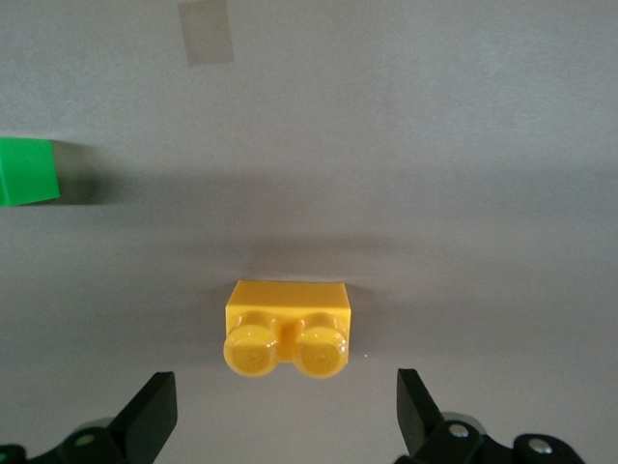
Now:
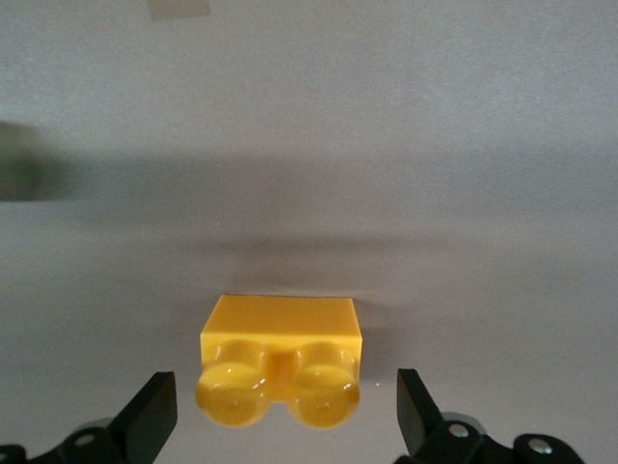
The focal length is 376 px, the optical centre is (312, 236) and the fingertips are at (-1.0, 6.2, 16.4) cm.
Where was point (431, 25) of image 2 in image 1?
[403, 69]
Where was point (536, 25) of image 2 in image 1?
[485, 69]
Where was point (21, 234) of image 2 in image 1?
[80, 231]
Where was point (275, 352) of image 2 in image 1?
[283, 320]
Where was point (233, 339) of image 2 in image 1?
[250, 311]
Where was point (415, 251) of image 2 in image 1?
[395, 245]
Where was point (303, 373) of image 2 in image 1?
[304, 334]
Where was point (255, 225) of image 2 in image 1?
[266, 224]
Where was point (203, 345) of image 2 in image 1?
[227, 315]
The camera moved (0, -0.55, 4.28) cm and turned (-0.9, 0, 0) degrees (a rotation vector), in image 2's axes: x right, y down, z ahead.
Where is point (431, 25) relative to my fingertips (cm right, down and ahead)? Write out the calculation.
Same point in image 1: (403, 69)
Lens distortion: small
Corrected for the turn = (403, 69) rotated by (0.9, 0, 0) degrees = (404, 62)
Disparity in y = 62 - 25 = 37 px
Pixels from centre = 62 - 236 = -174 px
Depth = (focal length * move down - pixels from centre * move ahead) / disparity = (376 * (-0.55) - (-174) * 4.28) / 37 = (-206.8 - (-744.72)) / 37 = 537.92 / 37 = 14.5 cm
Right of the camera = (x - centre x) * depth / focal length = (431 - 312) * 14.5 / 376 = 4.6 cm
Down from the camera = (y - centre y) * depth / focal length = (25 - 236) * 14.5 / 376 = -8.1 cm
From the fingertips = (right, down, depth) - fingertips = (4.6, -8.1, 14.5) - (-1.0, 6.2, 16.4) = (5.6, -14.3, -1.9) cm
Between the fingers? no
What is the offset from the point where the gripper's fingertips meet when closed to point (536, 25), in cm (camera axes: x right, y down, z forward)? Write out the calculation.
Same point in image 1: (485, 69)
Lens distortion: small
Corrected for the turn = (485, 69) rotated by (0.9, 0, 0) degrees = (486, 62)
Disparity in x = 486 - 536 = -50 px
Pixels from centre = 486 - 312 = 174 px
Depth = (focal length * move right - pixels from centre * move ahead) / disparity = (376 * 0 - 174 * 4.28) / (-50) = (0 - 744.72) / (-50) = -744.72 / (-50) = 14.9 cm
Right of the camera: about 9.0 cm
Down from the camera: about -8.5 cm
From the fingertips = (right, down, depth) - fingertips = (9.0, -8.5, 14.9) - (-1.0, 6.2, 16.4) = (10.0, -14.7, -1.5) cm
Between the fingers? no
